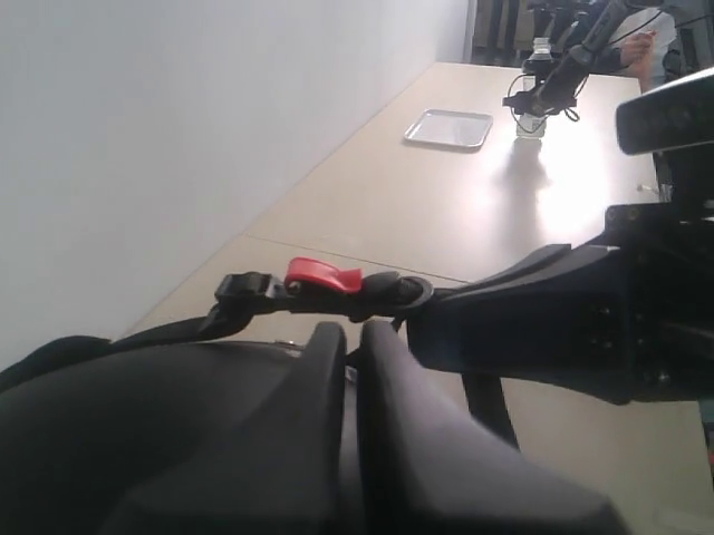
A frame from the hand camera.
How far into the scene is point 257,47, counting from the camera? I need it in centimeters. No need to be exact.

67 cm.

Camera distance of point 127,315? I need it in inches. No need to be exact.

22 in.

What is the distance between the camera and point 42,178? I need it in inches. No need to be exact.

17 in.

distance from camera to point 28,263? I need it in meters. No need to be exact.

0.45 m.

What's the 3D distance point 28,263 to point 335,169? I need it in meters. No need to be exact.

0.51 m.

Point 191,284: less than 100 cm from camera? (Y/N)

Y.

